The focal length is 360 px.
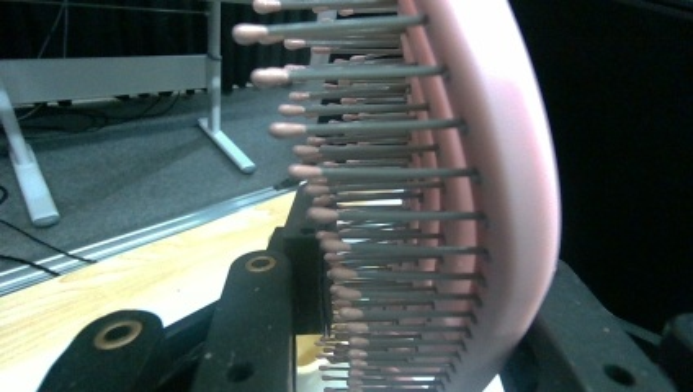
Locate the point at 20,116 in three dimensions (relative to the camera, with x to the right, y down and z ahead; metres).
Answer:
(-1.384, -0.340, 1.496)

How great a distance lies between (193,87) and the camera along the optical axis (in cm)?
161.7

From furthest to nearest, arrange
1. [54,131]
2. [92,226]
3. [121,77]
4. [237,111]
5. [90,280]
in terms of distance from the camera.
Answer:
[237,111] → [54,131] → [121,77] → [92,226] → [90,280]

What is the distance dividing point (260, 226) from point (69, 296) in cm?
21.9

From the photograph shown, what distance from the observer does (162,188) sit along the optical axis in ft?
4.573

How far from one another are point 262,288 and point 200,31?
184.3 centimetres

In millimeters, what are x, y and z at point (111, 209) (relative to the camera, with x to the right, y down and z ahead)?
(-834, 47, 1254)

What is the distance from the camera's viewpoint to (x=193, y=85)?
5.294 feet

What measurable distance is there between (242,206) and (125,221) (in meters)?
0.405

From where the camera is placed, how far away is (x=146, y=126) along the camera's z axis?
1.715 meters

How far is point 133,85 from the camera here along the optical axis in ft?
4.785

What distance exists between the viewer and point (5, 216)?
1.135m

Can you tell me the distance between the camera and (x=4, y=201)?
1.175m

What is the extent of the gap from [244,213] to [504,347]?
47.5 centimetres

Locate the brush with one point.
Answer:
(497, 203)

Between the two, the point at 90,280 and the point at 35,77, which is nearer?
the point at 90,280

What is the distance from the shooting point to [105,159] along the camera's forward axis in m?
1.463

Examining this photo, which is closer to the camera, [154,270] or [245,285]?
[245,285]
